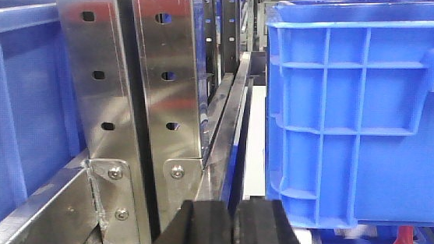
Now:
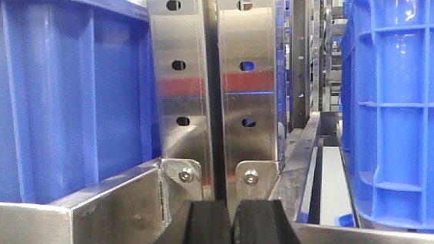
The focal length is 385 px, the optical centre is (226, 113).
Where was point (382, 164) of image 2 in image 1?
[286, 176]
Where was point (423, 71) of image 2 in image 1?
[321, 102]
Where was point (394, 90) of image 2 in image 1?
[298, 116]
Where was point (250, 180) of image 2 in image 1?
[177, 175]
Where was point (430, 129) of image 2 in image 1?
[325, 149]
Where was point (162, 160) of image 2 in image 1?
[90, 160]
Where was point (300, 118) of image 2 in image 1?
[231, 63]
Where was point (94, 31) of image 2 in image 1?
[3, 53]
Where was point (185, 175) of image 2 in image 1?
[114, 173]
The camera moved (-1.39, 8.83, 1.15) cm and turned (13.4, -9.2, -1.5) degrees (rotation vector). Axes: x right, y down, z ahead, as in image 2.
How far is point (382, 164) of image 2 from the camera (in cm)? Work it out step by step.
Same point in image 1: (286, 176)
Lens distortion: small
Without the rotation = (286, 176) rotated by (-13.4, 9.2, 1.5) degrees = (356, 282)
Shift in y = 282 - 164 = 118 px
Pixels from centre = 282 - 113 = 169 px
Depth = (focal length * move down - pixels from centre * move ahead) / shift = (385 * 8.83 - 169 * 1.15) / 118 = (3399.55 - 194.35) / 118 = 3205.2 / 118 = 27.2 cm
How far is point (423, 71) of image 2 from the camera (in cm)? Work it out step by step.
Same point in image 1: (321, 102)
Lens distortion: small
Without the rotation = (321, 102) rotated by (-13.4, 9.2, 1.5) degrees = (392, 199)
Shift in y = 199 - 71 = 128 px
Pixels from centre = 199 - 113 = 86 px
Depth = (focal length * move down - pixels from centre * move ahead) / shift = (385 * 8.83 - 86 * 1.15) / 128 = (3399.55 - 98.9) / 128 = 3300.65 / 128 = 25.8 cm
